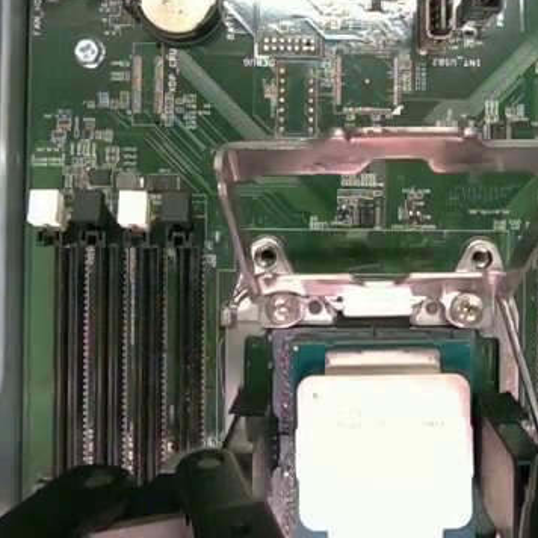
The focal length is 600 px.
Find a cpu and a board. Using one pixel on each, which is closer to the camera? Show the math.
Cpu: pixel (381, 455), depth ≈ 13.5 cm
Board: pixel (307, 41), depth ≈ 15.8 cm
Depths: 13.5 < 15.8
Answer: cpu
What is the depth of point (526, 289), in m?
0.158
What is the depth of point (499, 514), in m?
0.117
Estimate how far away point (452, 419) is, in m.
0.137
